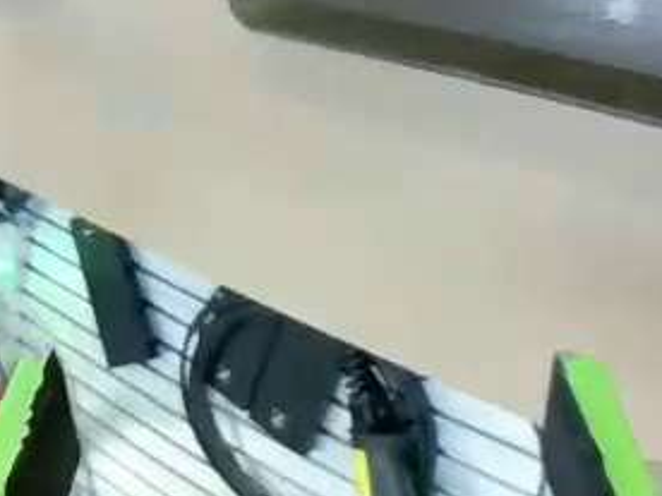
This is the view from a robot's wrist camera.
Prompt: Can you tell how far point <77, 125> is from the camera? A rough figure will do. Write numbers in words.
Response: five hundred eighty-one millimetres

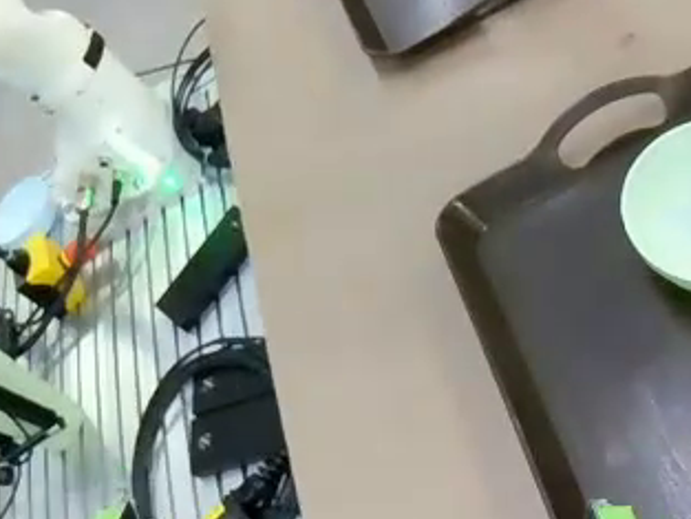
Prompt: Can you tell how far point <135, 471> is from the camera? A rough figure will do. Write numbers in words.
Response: seven hundred ninety-four millimetres

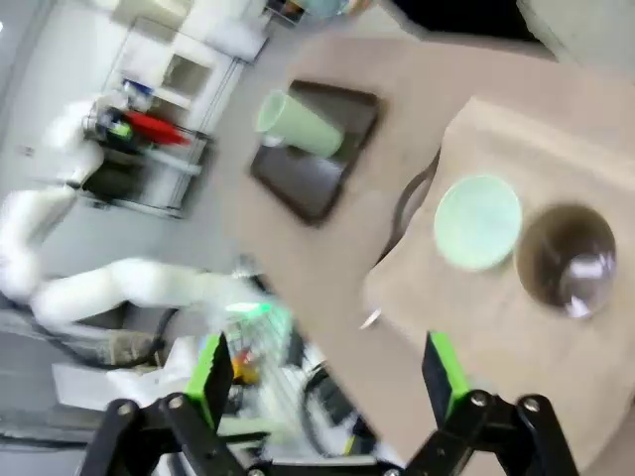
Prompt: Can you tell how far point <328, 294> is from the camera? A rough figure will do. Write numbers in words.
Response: six hundred thirty-four millimetres

